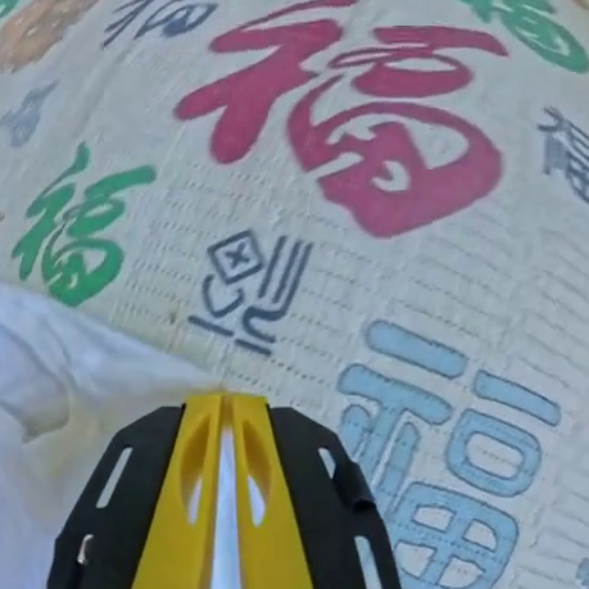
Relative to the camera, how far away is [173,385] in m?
0.17

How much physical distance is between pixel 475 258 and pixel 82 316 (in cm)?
21.8

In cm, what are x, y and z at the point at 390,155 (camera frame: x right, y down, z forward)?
(5.4, -7.8, 20.2)

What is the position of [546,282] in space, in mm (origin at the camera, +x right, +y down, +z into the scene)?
(137, -15, 181)

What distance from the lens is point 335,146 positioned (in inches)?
8.07

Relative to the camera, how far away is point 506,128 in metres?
0.20

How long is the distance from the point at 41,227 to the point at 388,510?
27.3 cm

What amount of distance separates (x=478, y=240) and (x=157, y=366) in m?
0.18

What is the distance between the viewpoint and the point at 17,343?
0.19 meters

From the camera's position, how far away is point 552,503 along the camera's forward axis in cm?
15.2

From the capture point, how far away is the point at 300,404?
0.17m

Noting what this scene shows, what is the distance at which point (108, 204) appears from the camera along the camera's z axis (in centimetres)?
21.0

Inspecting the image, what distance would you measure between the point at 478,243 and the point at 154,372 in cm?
18.4

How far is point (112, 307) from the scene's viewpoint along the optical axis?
0.19m

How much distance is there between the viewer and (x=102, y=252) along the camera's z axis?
0.663 feet

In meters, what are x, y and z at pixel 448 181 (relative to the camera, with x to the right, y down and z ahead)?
(0.084, -0.065, 0.197)
